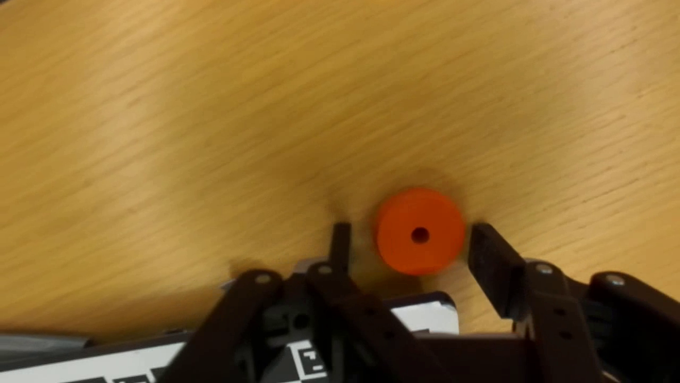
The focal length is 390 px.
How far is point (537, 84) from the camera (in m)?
0.147
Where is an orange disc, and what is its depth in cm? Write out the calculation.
Location: (421, 225)
Endpoints: (376, 225), (464, 238)
Apparent span = √((464 - 376)² + (238 - 225)²) = 89 px
Actual span ≈ 3.6 cm
Depth = focal length · actual span / apparent span = 390 · 3.6 / 89 = 15.8 cm
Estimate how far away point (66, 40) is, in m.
0.138
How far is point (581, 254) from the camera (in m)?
0.173
